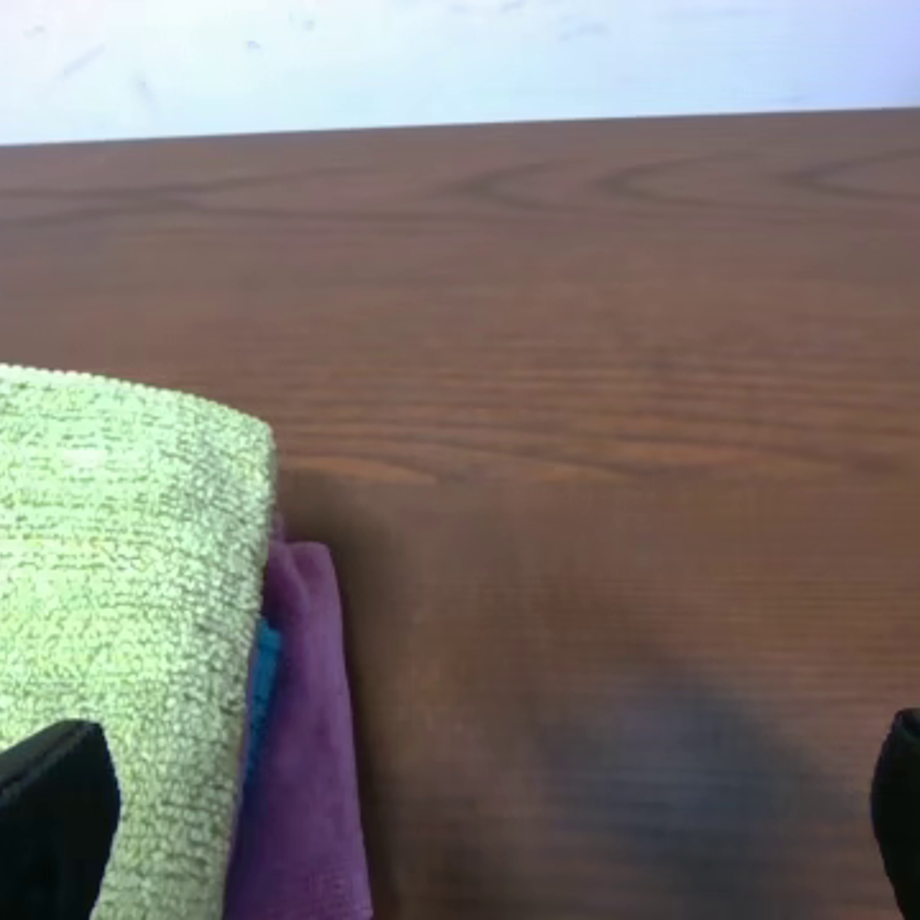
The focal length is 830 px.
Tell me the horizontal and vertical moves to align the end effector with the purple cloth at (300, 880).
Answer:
4.3 centimeters left; 10.6 centimeters down
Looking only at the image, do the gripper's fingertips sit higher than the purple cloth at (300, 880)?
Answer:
yes
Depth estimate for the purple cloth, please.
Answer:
roughly 19.9 centimeters
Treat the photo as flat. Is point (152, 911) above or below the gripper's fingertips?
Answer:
below
